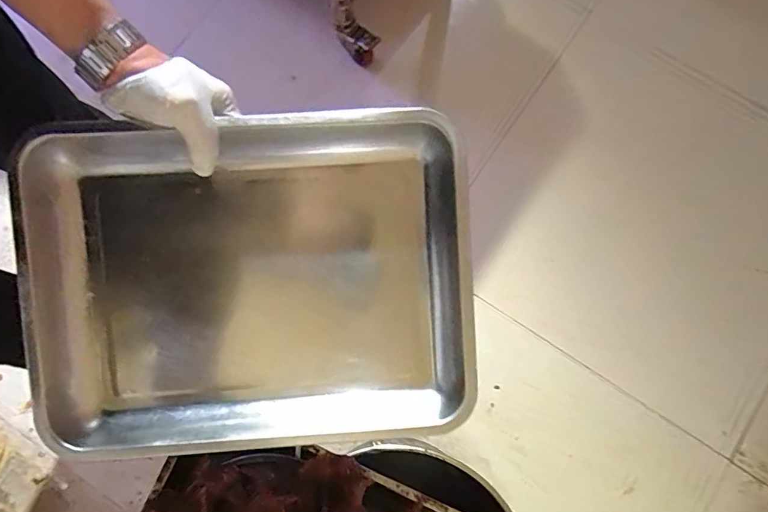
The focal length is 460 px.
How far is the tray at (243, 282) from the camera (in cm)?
43.6
